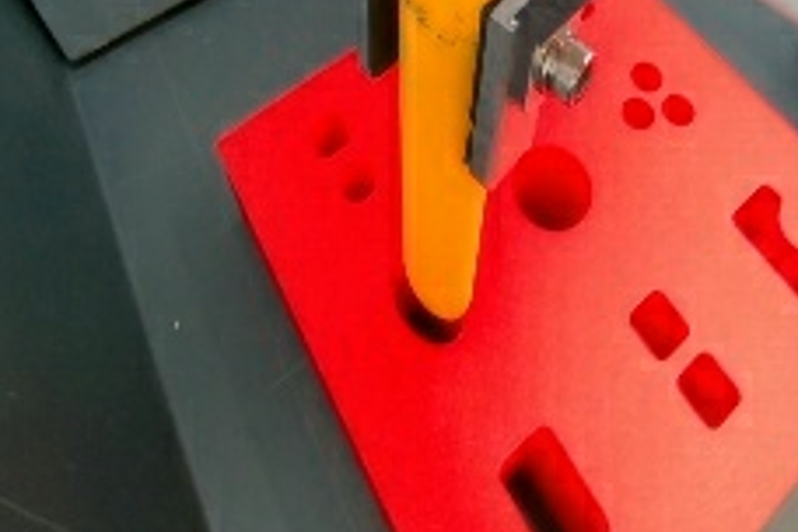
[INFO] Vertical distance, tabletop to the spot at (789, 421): 5.0 centimetres
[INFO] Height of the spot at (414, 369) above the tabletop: 4.8 centimetres
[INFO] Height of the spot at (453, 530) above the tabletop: 4.8 centimetres
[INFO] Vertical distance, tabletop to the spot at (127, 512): 4.2 centimetres
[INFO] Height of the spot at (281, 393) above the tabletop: 0.0 centimetres
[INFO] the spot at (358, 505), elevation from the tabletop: 0.0 centimetres
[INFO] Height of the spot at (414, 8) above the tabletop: 16.5 centimetres
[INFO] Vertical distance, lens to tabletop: 25.3 centimetres
